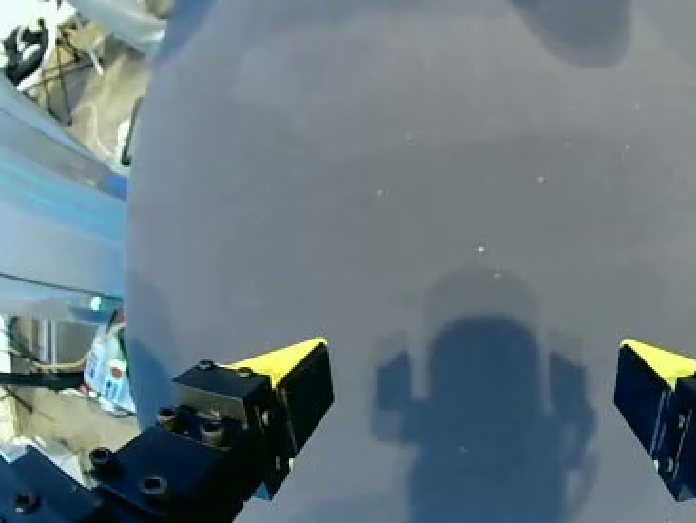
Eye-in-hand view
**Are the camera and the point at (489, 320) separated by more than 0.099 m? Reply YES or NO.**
YES.

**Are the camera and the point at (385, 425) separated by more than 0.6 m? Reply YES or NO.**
NO.

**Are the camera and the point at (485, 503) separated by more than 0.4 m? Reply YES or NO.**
NO.

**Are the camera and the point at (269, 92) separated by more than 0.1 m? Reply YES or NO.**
YES.

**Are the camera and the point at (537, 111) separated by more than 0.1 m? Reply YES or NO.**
YES.

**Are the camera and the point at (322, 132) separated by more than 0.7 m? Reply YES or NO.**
NO.

